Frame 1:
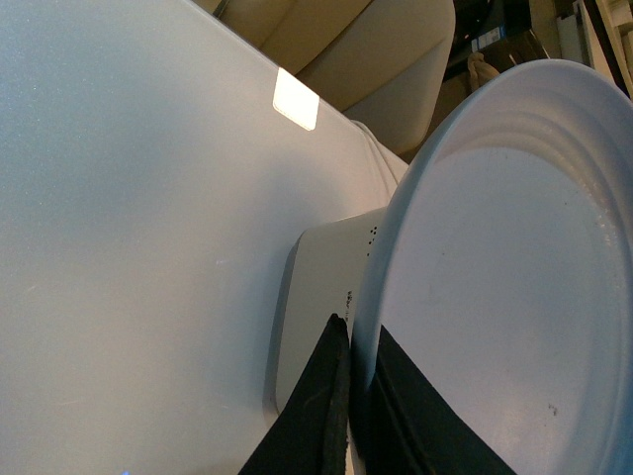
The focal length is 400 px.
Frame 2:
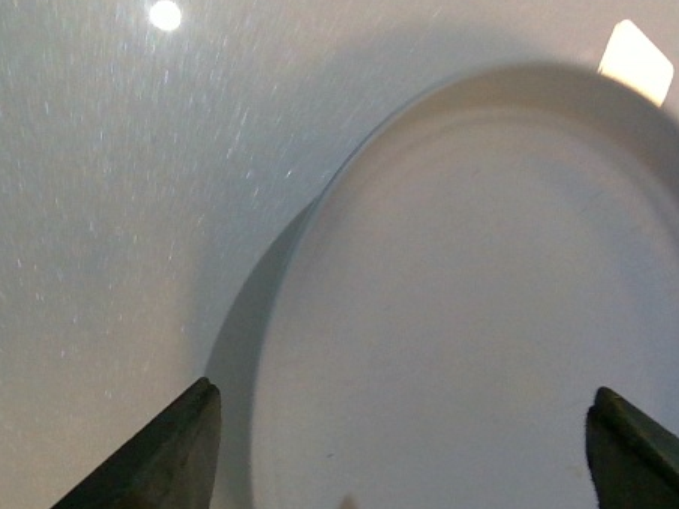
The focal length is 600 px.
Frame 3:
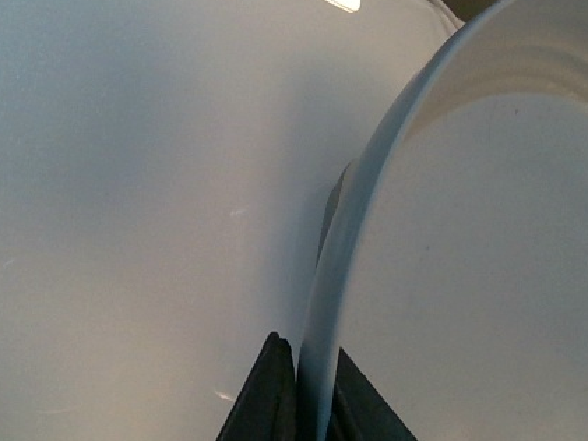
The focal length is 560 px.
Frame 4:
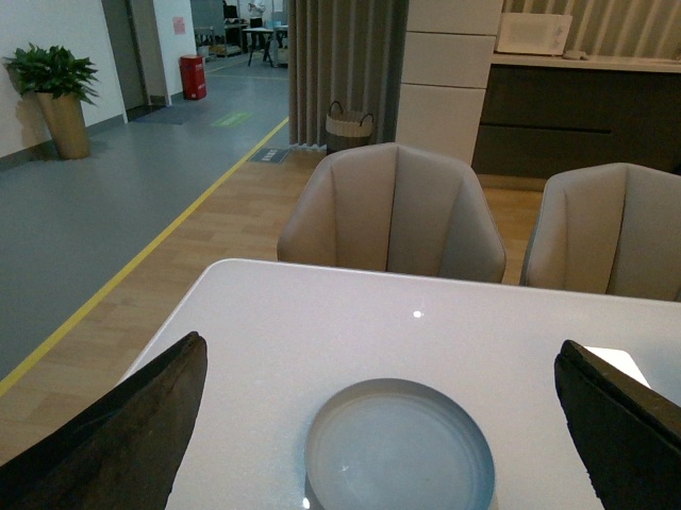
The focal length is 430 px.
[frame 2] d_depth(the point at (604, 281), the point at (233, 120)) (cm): 4
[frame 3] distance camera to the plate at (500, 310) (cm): 15
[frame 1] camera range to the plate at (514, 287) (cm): 15
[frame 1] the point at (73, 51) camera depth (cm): 38
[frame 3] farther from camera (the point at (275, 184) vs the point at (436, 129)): point at (275, 184)
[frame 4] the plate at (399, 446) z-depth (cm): 47
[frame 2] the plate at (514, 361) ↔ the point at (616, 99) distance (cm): 9
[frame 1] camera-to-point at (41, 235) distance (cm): 33
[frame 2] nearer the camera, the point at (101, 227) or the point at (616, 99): point at (101, 227)
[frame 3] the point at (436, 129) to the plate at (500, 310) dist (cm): 5
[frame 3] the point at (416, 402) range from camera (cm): 13
